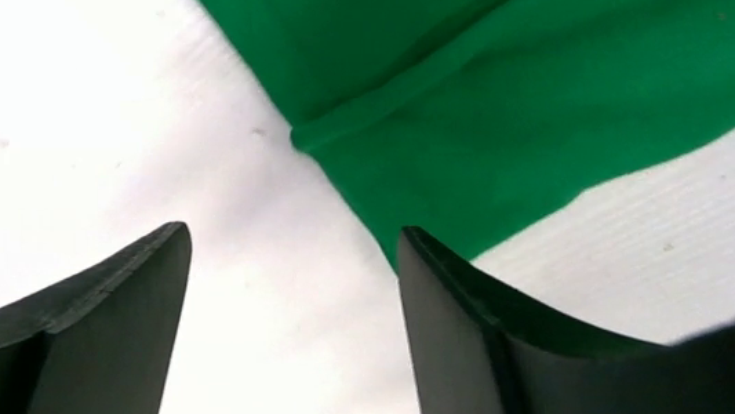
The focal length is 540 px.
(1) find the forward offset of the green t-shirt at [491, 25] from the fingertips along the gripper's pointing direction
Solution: 57 millimeters
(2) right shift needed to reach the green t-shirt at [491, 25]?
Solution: yes
